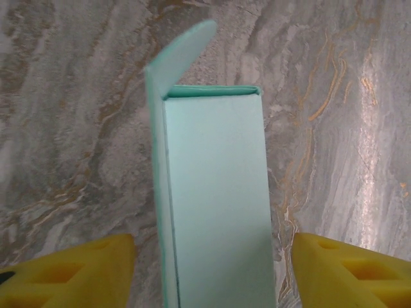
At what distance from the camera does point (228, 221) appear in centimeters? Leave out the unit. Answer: 9.9
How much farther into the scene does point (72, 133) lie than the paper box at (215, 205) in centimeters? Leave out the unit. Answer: 11.6
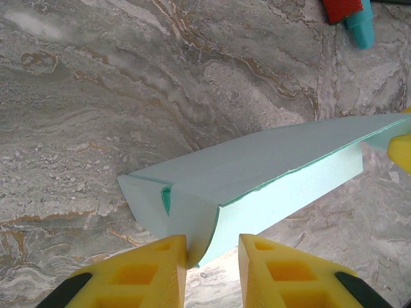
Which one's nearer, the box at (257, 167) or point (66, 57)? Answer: box at (257, 167)
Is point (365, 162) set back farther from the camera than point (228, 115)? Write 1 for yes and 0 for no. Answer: 1
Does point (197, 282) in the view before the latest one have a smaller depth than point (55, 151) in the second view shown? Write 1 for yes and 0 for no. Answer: 1
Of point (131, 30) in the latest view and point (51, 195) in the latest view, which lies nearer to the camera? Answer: point (51, 195) in the latest view
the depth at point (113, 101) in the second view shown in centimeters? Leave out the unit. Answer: 20.1
